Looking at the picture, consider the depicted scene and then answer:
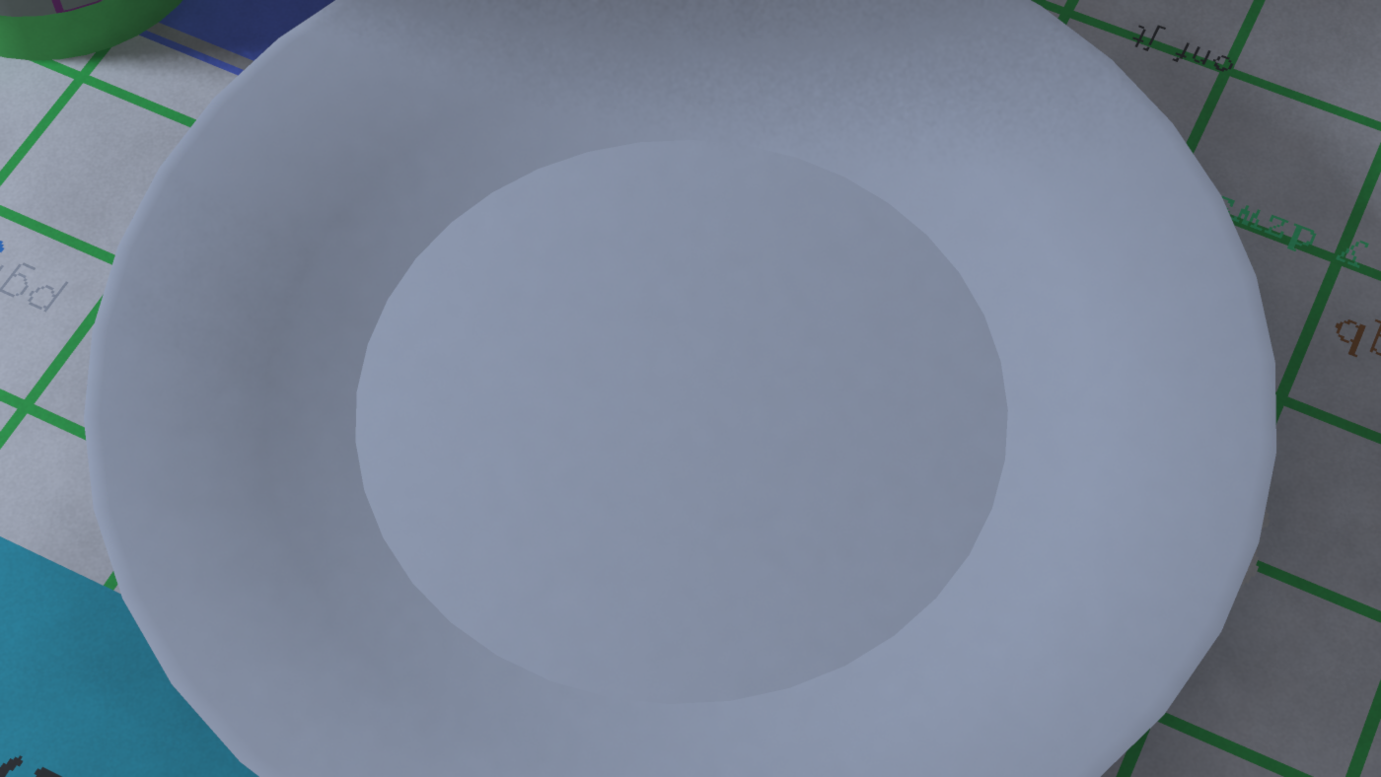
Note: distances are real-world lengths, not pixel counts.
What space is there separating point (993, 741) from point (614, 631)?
7.5cm

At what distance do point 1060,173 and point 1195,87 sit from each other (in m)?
0.05

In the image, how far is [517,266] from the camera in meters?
0.46

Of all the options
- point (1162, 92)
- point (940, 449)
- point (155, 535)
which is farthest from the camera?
point (1162, 92)

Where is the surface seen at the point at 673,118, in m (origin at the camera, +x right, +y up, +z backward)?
(-0.004, 0.058, -0.481)

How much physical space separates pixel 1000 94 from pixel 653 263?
82mm

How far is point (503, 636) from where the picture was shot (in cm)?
42.1

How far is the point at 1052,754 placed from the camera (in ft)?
1.28

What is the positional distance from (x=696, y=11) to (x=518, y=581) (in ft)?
0.45

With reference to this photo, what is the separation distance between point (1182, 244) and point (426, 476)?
0.16m

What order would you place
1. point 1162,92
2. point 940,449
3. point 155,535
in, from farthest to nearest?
point 1162,92 → point 940,449 → point 155,535

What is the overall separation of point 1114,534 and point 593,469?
10.1 cm

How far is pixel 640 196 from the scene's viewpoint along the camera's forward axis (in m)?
0.47

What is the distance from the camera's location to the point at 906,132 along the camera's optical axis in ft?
1.56

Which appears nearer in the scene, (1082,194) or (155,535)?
(155,535)

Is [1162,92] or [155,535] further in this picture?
[1162,92]

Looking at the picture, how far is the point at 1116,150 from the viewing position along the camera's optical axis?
1.503ft

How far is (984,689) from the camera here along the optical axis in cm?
40.6

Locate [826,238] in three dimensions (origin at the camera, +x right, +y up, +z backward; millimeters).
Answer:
(28, 31, -467)

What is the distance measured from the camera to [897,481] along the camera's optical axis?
0.44 meters

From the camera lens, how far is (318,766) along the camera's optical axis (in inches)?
15.28

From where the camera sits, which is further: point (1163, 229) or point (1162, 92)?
point (1162, 92)

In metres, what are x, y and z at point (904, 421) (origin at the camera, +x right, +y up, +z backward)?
(0.043, -0.007, -0.444)
